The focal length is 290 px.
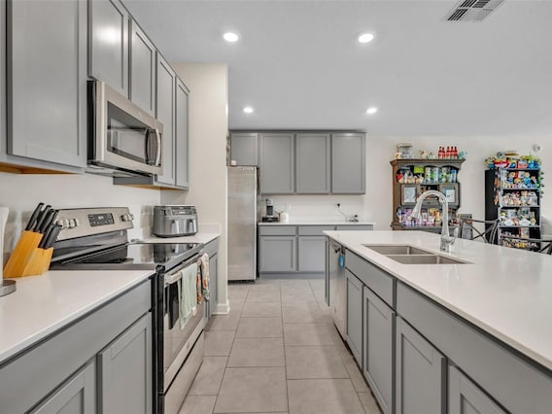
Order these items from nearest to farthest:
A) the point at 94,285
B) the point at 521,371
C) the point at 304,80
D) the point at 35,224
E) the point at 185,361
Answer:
the point at 521,371 < the point at 94,285 < the point at 35,224 < the point at 185,361 < the point at 304,80

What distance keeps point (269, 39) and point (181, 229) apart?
1.82 meters

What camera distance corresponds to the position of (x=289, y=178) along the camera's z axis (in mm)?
5068

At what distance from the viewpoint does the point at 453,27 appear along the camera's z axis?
2.29m

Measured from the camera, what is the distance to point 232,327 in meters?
2.81

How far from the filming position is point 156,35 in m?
2.47

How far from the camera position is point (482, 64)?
287 cm

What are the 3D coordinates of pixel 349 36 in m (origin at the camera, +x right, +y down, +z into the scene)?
(0.60, -1.40, 2.40)

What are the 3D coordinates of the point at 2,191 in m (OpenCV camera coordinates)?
(-1.21, -0.07, 1.32)

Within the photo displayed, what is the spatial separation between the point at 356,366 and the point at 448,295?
4.77ft

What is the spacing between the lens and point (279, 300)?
362 cm

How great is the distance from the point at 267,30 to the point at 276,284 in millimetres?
3297

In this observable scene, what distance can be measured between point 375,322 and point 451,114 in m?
3.99

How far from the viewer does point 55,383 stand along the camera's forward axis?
31.2 inches

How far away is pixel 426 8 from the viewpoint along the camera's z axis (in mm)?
2058

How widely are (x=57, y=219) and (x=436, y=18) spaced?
2.83 m

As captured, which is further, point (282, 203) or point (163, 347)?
point (282, 203)

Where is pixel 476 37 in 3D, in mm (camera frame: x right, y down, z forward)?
(1666, -1406, 2412)

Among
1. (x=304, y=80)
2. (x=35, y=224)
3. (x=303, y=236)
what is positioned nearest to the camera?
(x=35, y=224)

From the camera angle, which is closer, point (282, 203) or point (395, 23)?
point (395, 23)

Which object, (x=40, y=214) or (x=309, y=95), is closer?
(x=40, y=214)

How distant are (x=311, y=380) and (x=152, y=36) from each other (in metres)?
2.95

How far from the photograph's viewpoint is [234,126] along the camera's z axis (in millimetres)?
4948
